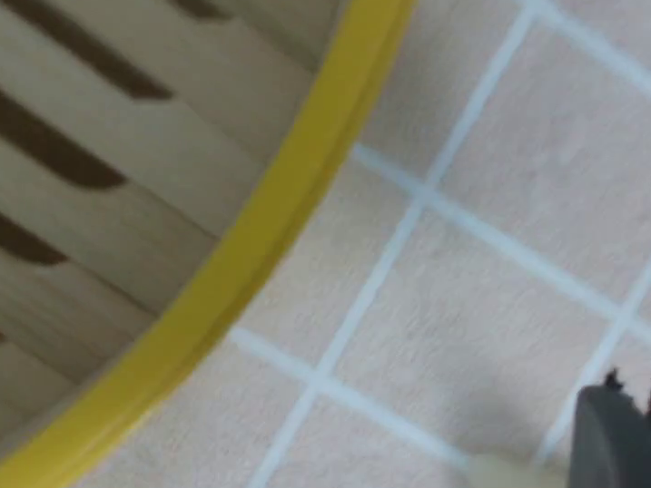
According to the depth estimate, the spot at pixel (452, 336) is 0.166 m from the camera.
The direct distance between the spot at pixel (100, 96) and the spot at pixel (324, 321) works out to 0.063 m.
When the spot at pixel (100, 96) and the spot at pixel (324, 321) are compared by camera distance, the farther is the spot at pixel (324, 321).
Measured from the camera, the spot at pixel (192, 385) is 0.157 m away.
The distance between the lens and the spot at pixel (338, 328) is 0.161 m.
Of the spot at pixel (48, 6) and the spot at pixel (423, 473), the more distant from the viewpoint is the spot at pixel (423, 473).
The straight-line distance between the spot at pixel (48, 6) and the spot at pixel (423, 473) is 0.111 m.
